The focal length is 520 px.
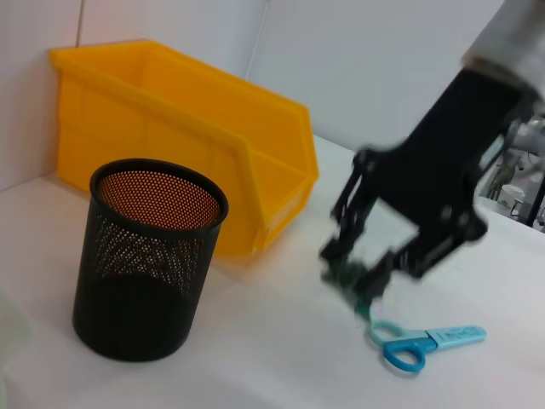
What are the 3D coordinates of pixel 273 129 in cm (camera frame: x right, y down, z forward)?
(0.7, -7.5, 50.8)

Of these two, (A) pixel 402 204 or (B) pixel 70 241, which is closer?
(A) pixel 402 204

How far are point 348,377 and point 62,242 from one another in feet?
0.79

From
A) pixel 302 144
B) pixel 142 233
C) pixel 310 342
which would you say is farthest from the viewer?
pixel 302 144

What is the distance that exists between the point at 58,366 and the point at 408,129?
0.62m

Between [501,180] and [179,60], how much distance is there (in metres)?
2.04

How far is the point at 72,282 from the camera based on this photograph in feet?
1.23

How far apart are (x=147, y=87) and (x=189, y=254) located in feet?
0.97

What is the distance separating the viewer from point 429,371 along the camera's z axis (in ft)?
1.33

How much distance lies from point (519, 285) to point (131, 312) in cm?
44.3

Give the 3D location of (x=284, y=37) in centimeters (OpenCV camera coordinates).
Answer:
(2.8, -26.1, 80.1)

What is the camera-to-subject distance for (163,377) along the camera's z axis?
0.33m

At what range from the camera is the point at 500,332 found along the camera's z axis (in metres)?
0.48

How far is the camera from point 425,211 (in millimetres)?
310

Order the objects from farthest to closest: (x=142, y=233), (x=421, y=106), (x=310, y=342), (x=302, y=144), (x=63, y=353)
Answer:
(x=421, y=106), (x=302, y=144), (x=310, y=342), (x=63, y=353), (x=142, y=233)

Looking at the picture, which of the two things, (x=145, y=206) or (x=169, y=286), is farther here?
(x=145, y=206)

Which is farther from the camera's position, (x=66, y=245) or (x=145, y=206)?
(x=66, y=245)

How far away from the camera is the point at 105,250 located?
29.5 centimetres

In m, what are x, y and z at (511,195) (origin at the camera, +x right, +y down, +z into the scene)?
(0.928, -0.042, 1.984)

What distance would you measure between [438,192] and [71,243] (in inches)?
10.90

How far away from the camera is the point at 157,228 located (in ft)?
0.91

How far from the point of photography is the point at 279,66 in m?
0.82

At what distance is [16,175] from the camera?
0.45m
